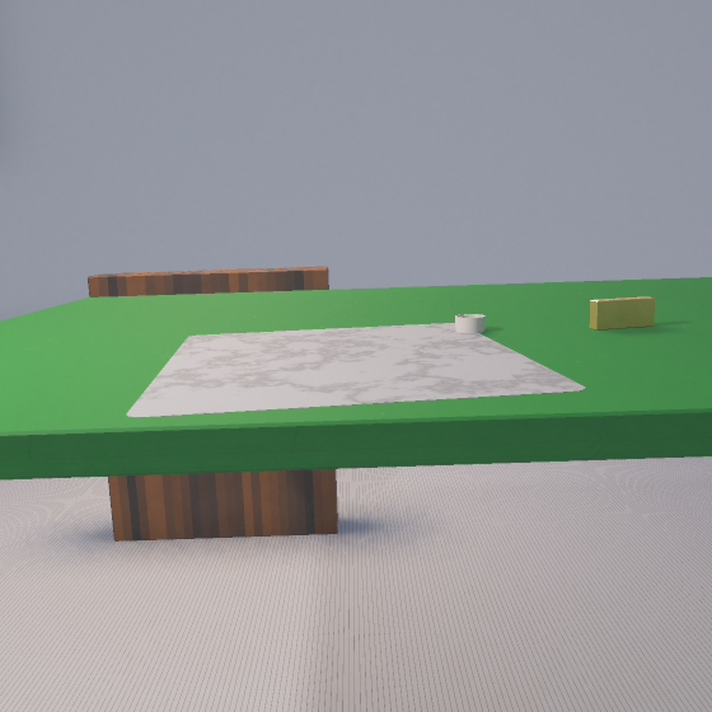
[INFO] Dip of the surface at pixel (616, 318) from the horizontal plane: 90°
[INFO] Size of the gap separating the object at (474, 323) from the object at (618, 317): 0.107 meters
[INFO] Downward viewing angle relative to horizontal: 10°
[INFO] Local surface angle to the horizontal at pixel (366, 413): 1°
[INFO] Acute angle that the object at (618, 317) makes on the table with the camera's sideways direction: 12°
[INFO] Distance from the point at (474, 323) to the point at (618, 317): 0.147 meters
